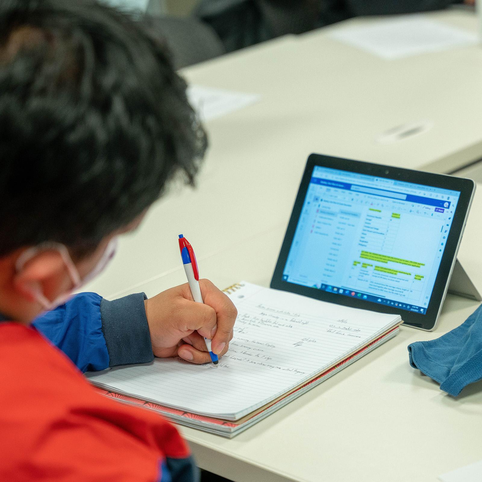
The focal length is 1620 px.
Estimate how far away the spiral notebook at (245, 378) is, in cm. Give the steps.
Edge pixels: (87, 376), (400, 317)
Actual size ~ 36.5 cm
Size in pixels = sqrt((400 - 87)**2 + (376 - 317)**2) = 319 px
Distance = focal length * actual size / size in pixels = 1620 * 36.5 / 319 = 185.4 cm
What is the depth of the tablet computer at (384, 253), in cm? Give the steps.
Edge pixels: (292, 210), (457, 255)
Actual size ~ 20.8 cm
Size in pixels = sqrt((457 - 292)**2 + (255 - 210)**2) = 171 px
Distance = focal length * actual size / size in pixels = 1620 * 20.8 / 171 = 197.1 cm
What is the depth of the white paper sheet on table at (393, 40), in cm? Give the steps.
Edge pixels: (328, 32), (477, 42)
Actual size ~ 31.7 cm
Size in pixels = sqrt((477 - 328)**2 + (42 - 32)**2) = 149 px
Distance = focal length * actual size / size in pixels = 1620 * 31.7 / 149 = 344.7 cm
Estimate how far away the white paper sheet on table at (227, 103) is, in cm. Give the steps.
Edge pixels: (187, 89), (259, 100)
Actual size ~ 12.9 cm
Size in pixels = sqrt((259 - 187)**2 + (100 - 89)**2) = 73 px
Distance = focal length * actual size / size in pixels = 1620 * 12.9 / 73 = 286.3 cm
